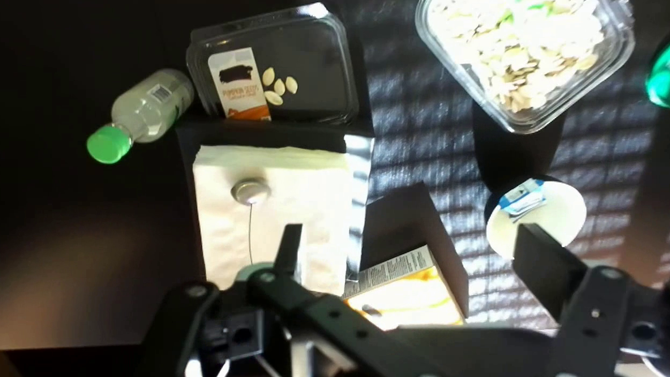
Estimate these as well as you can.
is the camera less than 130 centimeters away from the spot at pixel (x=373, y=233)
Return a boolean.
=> True
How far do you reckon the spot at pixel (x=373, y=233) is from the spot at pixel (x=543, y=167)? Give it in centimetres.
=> I get 23.9 centimeters.
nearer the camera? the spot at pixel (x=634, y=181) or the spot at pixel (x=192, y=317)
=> the spot at pixel (x=192, y=317)
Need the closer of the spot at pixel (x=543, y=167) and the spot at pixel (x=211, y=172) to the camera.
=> The spot at pixel (x=211, y=172) is closer.
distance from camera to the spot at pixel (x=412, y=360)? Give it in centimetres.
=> Close to 7.4 centimeters.
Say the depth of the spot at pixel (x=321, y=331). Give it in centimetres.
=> Looks like 8.6 centimeters.
